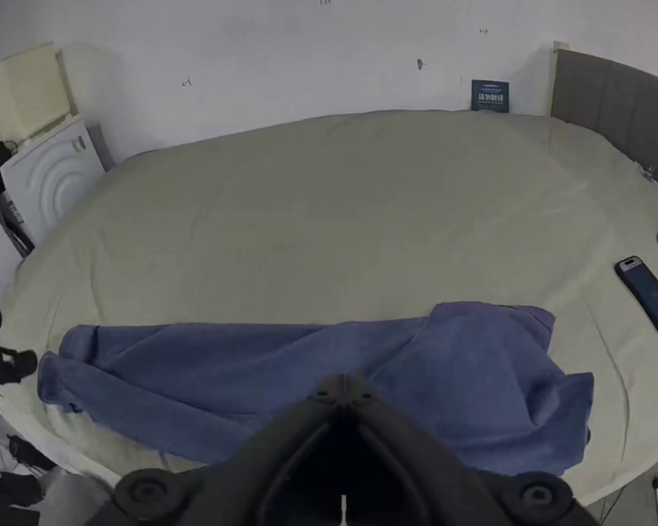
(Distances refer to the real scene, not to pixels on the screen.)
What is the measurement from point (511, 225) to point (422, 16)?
3.058 ft

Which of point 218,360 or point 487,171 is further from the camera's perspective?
point 487,171

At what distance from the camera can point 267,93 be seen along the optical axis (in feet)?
3.285

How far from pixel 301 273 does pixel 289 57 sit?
967 millimetres

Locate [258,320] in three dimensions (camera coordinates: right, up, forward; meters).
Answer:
(-0.084, -0.068, 0.329)

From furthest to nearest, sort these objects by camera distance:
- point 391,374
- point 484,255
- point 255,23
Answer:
point 255,23 > point 484,255 > point 391,374

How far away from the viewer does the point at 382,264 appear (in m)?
0.365

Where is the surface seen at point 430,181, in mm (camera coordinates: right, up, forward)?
(192, 155, 503)

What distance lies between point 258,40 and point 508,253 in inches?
44.02

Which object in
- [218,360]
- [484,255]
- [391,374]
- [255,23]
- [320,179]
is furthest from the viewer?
[255,23]

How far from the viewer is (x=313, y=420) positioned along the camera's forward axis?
0.074m

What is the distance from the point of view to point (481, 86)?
0.896 m

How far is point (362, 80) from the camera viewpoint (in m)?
0.946

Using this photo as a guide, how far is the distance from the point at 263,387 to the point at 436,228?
1.052 ft

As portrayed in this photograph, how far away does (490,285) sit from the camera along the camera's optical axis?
0.311 metres

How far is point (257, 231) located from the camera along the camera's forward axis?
0.463 meters

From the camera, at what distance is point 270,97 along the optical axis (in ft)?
3.321

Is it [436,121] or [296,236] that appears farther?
[436,121]

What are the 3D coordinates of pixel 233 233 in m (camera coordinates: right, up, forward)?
(-0.165, 0.050, 0.468)

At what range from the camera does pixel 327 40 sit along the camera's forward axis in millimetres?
847

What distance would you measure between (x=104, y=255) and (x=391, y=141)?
74.6 centimetres

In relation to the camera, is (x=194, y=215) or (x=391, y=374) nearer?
(x=391, y=374)

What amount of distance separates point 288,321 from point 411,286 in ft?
0.499
